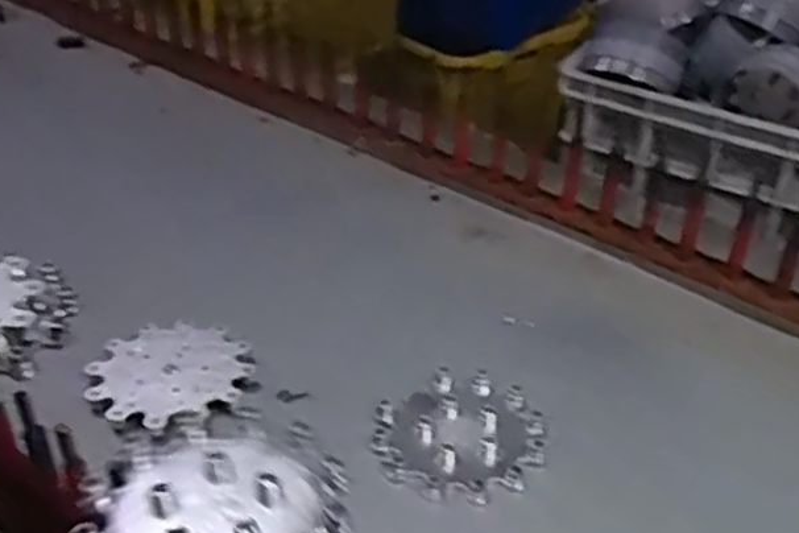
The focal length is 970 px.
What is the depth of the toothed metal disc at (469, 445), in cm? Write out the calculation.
Opposite edges: (371, 434), (546, 434)
True size ≈ 15.1 cm
Apparent size = 546 − 371 = 175 px
Distance from the camera = focal length × true size / apparent size = 970 × 15.1 / 175 = 83.7 cm
